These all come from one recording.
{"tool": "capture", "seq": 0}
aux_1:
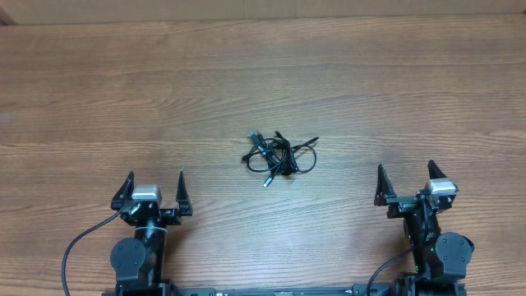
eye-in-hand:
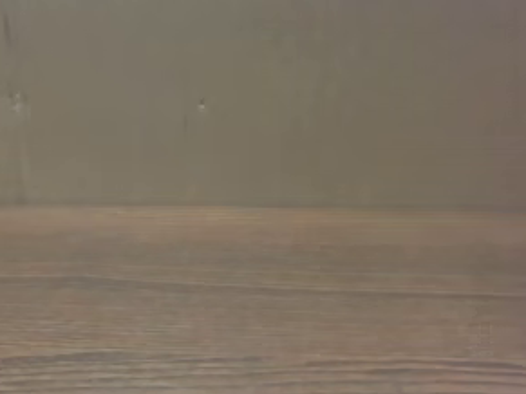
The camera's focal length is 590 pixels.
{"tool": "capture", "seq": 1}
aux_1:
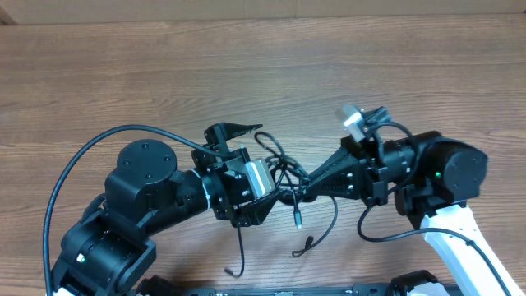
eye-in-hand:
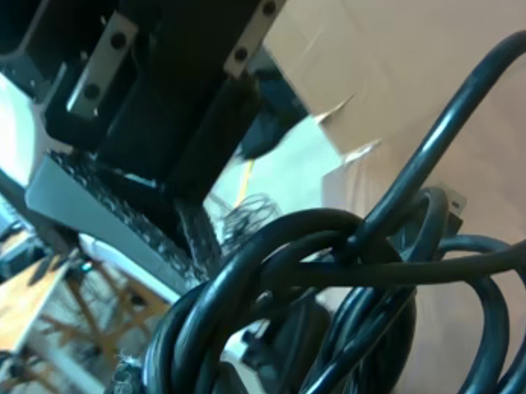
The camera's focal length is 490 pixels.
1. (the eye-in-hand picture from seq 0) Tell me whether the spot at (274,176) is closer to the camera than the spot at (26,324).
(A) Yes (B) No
(B)
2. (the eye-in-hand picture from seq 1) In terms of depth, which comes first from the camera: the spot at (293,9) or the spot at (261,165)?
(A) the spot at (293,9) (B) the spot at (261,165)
(A)
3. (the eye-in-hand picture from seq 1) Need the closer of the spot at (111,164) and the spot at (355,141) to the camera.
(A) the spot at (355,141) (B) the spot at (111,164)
(B)
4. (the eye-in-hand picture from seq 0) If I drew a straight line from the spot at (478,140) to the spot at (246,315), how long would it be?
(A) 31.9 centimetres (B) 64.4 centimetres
(A)
